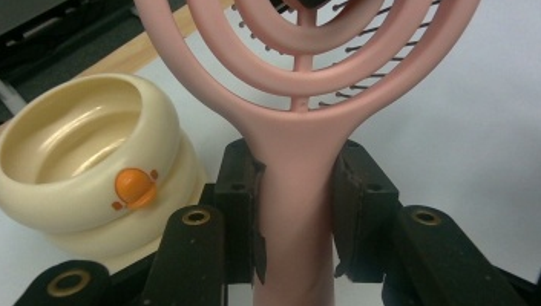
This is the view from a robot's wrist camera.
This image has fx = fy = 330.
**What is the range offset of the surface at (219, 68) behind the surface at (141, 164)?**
~193 mm

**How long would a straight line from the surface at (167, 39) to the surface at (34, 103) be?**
~171 mm

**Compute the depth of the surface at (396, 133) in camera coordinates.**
~266 mm

